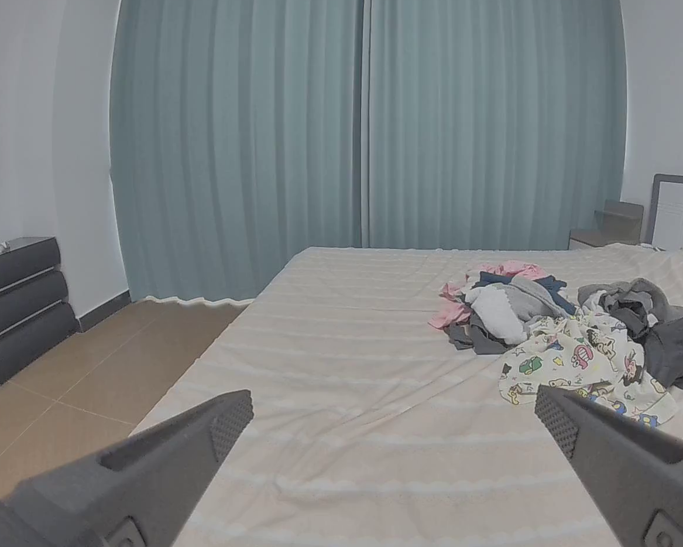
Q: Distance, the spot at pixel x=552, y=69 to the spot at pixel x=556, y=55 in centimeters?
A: 11 cm.
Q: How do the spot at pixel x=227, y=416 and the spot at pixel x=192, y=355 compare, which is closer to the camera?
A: The spot at pixel x=227, y=416.
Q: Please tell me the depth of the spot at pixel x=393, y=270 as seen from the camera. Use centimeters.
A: 113 cm.
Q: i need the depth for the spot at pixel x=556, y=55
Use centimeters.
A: 122 cm.
